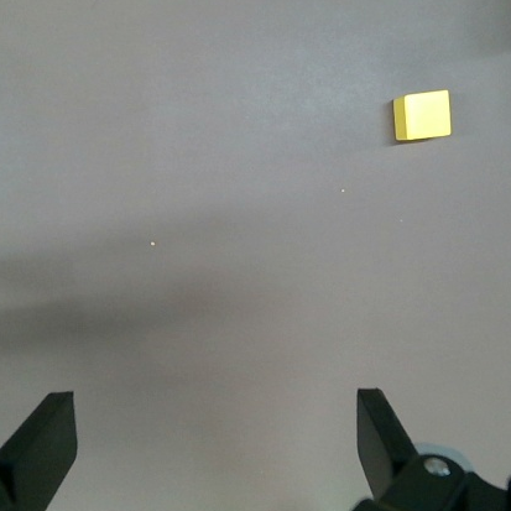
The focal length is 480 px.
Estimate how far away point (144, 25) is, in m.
0.565
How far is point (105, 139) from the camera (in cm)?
58.8
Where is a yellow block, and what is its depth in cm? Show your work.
Location: (422, 114)
Endpoints: (395, 119), (449, 112)
Apparent size = sqrt((449 - 395)^2 + (119 - 112)^2) = 54 px
True size ≈ 5.9 cm
Depth = focal length * true size / apparent size = 480 * 5.9 / 54 = 52.4 cm
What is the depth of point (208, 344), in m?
0.627
